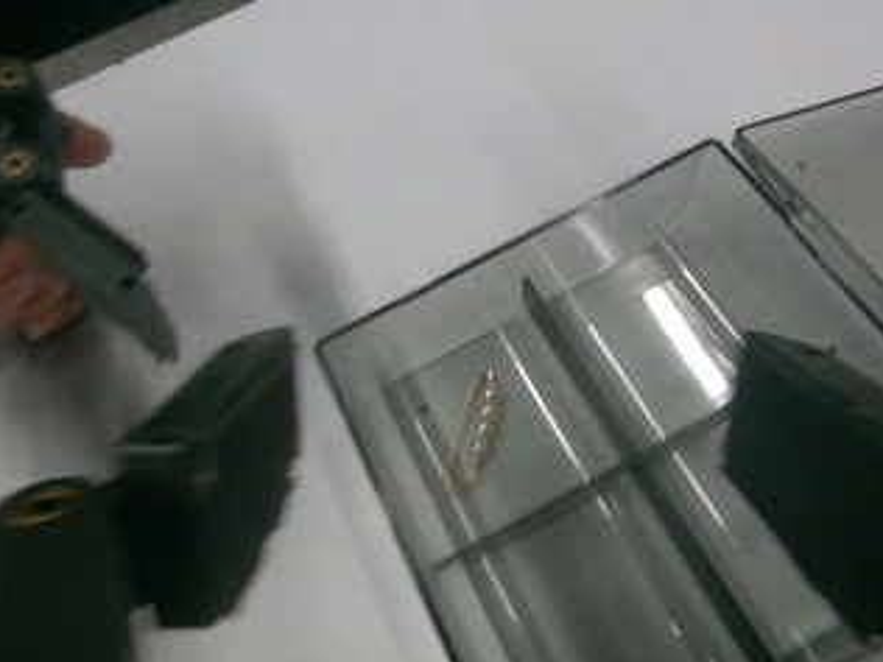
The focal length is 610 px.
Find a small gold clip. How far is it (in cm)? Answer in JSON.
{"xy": [476, 431], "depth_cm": 18.6}
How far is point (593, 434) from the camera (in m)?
0.180
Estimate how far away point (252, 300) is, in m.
0.218
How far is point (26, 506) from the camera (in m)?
0.061
